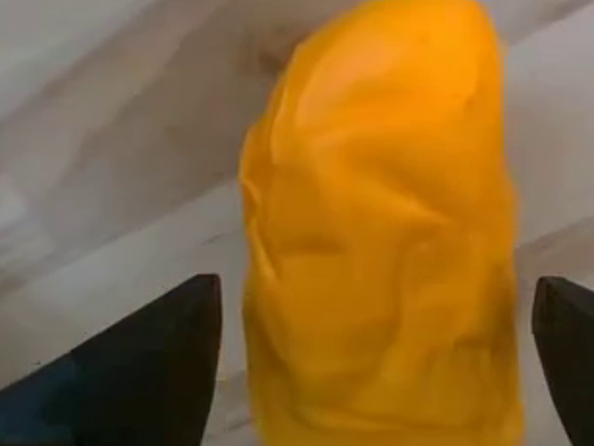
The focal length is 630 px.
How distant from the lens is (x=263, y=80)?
124 millimetres

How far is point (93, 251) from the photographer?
0.456 ft

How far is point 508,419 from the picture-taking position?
10.4 centimetres

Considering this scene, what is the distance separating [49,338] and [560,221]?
11.8cm

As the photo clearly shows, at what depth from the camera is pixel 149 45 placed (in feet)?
0.403

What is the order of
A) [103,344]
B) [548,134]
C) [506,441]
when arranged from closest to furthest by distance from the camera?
[103,344] → [506,441] → [548,134]

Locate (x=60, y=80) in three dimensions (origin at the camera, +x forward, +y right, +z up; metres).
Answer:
(0.126, -0.047, 0.029)

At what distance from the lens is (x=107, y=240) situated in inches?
5.43

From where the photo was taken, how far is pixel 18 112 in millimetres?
129

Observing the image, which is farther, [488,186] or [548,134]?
[548,134]

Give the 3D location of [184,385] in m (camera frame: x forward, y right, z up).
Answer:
(0.086, -0.015, -0.022)

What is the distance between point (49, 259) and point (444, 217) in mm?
92

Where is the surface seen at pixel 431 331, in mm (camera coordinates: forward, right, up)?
(92, 20, -16)

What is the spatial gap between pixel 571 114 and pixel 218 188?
7.5 centimetres

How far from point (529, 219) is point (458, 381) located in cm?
5.1

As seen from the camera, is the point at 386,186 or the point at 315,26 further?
the point at 315,26

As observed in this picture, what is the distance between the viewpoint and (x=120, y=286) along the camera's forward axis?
5.57 inches

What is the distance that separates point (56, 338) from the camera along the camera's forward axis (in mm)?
147

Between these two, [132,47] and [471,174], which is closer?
[471,174]

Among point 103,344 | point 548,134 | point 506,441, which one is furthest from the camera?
point 548,134

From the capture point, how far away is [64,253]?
0.139 metres

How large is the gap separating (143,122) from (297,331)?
0.197 feet
